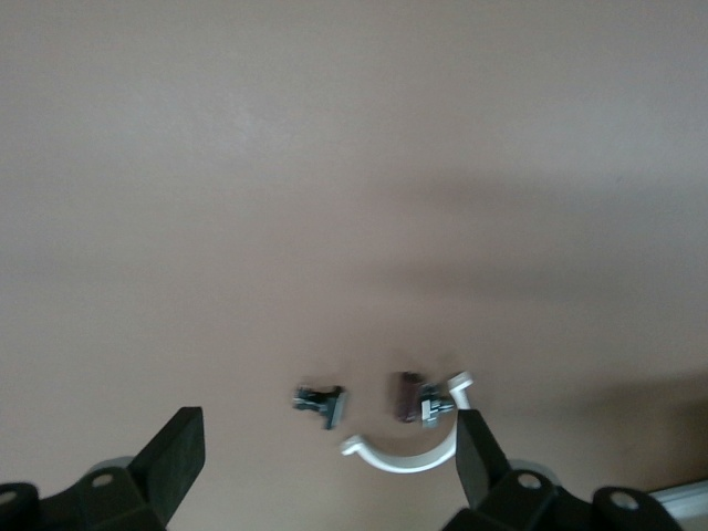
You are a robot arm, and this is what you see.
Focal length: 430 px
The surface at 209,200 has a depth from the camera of 52.3 cm.
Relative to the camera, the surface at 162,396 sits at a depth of 59.1 cm.
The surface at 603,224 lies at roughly 52.6 cm from the camera.
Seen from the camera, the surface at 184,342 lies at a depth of 57.1 cm.
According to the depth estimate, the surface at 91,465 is 62.0 cm from the camera.
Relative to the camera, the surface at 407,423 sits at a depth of 59.8 cm.
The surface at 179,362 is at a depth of 57.8 cm.
